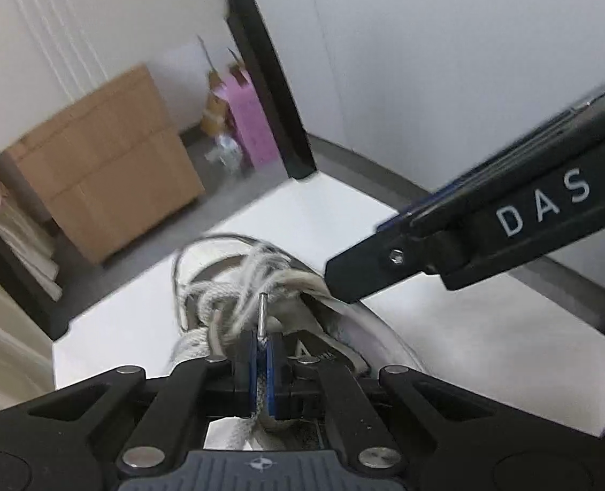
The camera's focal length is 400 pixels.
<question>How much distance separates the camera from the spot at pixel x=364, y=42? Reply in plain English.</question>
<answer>71.5 cm.</answer>
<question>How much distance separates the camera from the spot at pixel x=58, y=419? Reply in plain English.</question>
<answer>6.6 cm.</answer>
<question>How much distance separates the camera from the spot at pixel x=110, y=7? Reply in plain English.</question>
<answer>26.2 cm.</answer>
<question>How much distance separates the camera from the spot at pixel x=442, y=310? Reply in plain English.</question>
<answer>26.9 cm.</answer>
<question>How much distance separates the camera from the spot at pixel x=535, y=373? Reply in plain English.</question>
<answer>21.5 cm.</answer>
